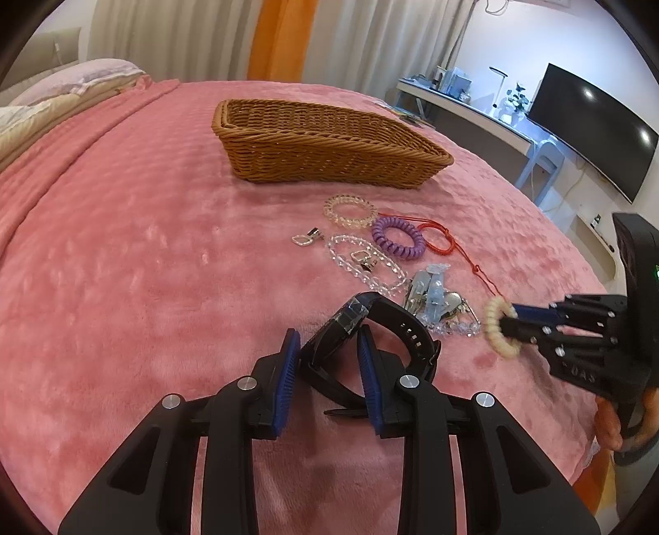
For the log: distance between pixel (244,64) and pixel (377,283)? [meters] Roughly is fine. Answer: 2.00 meters
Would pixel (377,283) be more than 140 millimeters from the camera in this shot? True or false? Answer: true
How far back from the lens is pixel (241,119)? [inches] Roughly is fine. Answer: 12 inches
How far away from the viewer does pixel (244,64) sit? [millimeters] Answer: 1306 millimeters
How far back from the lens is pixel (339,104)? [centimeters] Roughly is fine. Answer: 70 centimeters
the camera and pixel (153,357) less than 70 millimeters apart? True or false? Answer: false
